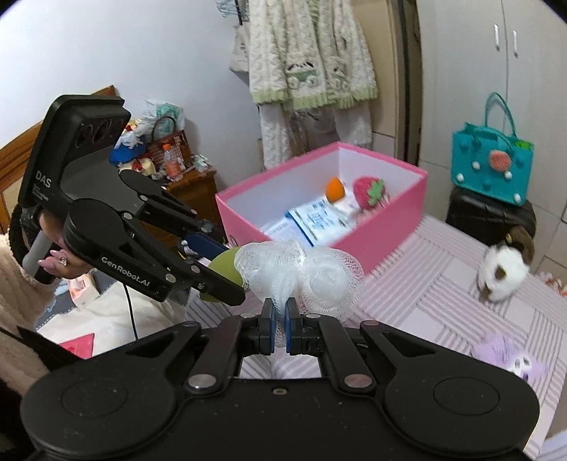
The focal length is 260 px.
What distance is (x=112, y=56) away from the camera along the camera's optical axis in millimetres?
861

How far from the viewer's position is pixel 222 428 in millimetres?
42

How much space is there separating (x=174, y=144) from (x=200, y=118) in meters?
0.251

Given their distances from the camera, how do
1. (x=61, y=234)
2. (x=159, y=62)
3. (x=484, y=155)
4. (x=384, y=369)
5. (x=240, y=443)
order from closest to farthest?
1. (x=240, y=443)
2. (x=384, y=369)
3. (x=61, y=234)
4. (x=484, y=155)
5. (x=159, y=62)

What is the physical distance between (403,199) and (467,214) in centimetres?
61.0

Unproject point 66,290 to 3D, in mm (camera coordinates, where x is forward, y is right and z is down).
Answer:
(717, -774, 161)

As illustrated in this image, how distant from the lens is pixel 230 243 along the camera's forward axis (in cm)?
43.2

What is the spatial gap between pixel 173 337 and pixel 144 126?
1.262 meters

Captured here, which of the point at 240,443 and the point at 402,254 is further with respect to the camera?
the point at 402,254

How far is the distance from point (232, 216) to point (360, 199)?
9.39 inches

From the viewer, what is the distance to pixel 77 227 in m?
0.117

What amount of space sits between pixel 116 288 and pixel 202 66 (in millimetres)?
1216

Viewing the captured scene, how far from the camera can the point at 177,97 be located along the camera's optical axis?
119.3cm

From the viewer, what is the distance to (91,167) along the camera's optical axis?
0.155 m

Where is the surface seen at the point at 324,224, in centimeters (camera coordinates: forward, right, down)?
(45.1, 7.9, -3.6)

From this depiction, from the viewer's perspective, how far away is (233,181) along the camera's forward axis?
5.443ft

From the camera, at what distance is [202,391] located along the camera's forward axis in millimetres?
52

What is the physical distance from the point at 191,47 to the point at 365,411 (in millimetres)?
1588

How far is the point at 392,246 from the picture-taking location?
39.3 centimetres

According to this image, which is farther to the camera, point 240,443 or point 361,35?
point 361,35

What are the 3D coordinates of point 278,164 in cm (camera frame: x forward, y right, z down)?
(108.2, -0.1, -34.6)

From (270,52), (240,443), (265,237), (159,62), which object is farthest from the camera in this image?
(159,62)

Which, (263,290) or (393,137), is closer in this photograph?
(263,290)
